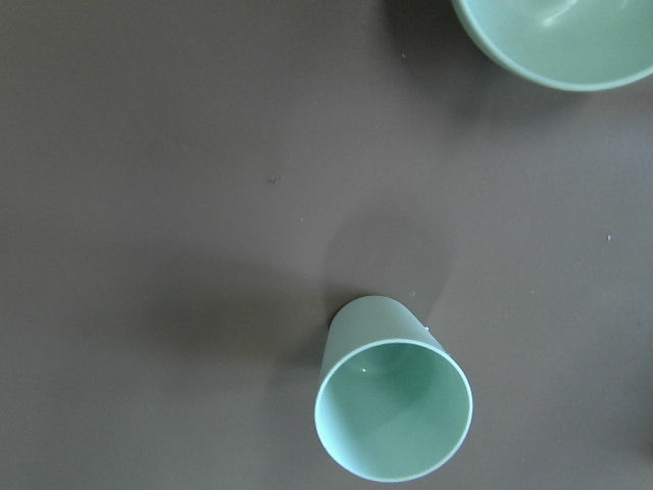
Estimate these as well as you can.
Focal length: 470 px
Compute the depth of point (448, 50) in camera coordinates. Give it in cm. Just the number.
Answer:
26.3
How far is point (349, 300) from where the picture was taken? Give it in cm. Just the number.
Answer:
30.0
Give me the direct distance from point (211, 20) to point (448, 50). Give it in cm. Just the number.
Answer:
13.1
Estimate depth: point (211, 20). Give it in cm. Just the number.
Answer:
25.6
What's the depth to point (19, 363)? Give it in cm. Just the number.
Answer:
30.4
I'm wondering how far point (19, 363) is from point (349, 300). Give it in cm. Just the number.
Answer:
21.7
